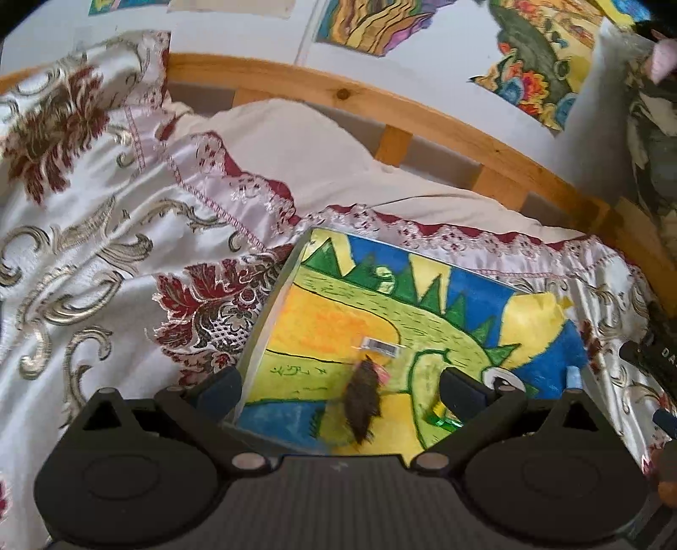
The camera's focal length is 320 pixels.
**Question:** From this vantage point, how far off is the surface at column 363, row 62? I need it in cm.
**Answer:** about 44.8 cm

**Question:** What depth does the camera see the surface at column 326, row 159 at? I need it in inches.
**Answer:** about 16.8 in

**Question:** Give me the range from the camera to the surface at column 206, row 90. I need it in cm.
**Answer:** about 42.1 cm

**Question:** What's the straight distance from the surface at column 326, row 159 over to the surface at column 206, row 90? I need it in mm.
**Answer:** about 263 mm

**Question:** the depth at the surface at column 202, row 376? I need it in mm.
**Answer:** about 210 mm

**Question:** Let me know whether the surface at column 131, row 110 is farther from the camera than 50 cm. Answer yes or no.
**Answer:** no

